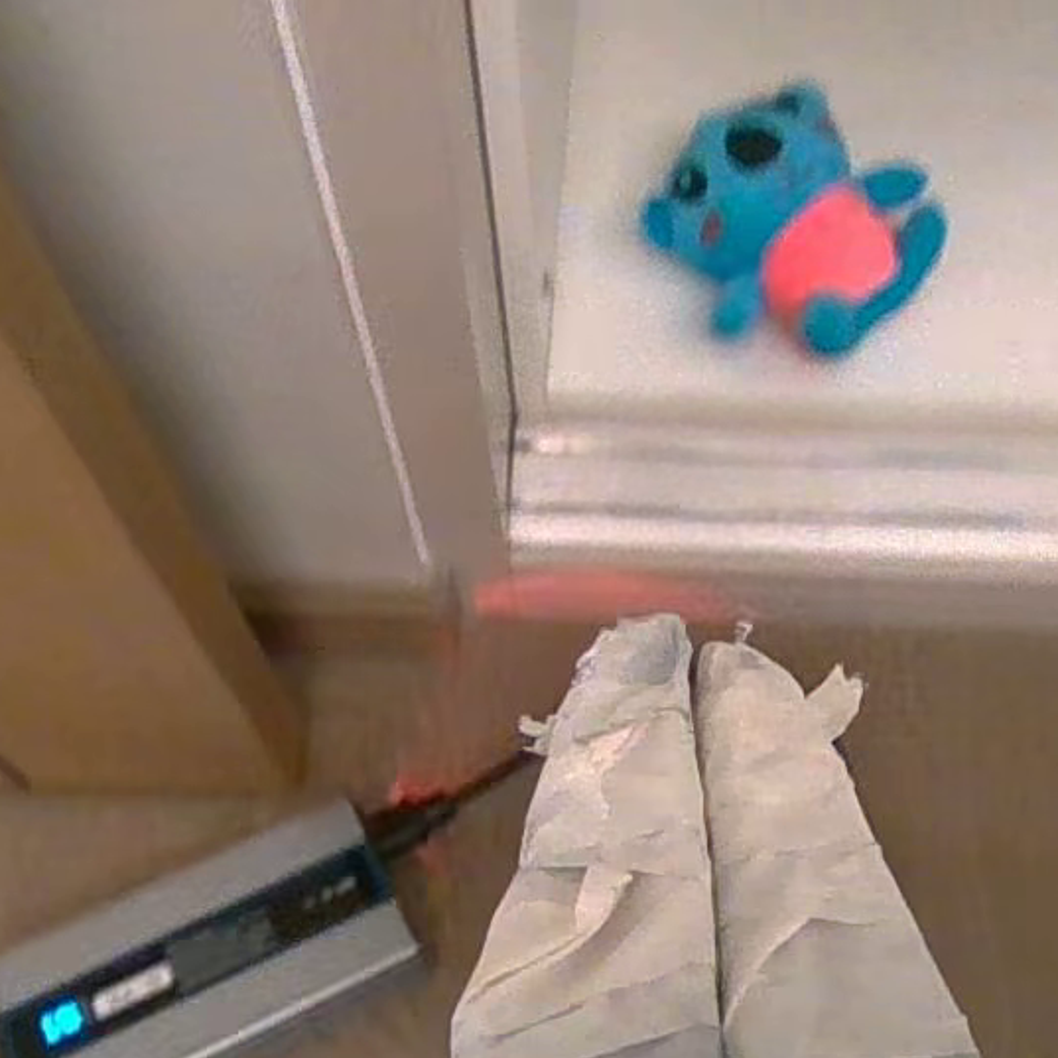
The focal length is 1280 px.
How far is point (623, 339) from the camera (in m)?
0.81
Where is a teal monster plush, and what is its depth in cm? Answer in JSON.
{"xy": [767, 217], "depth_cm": 75.3}
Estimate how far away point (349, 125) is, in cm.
47.4
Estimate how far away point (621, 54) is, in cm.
90.7
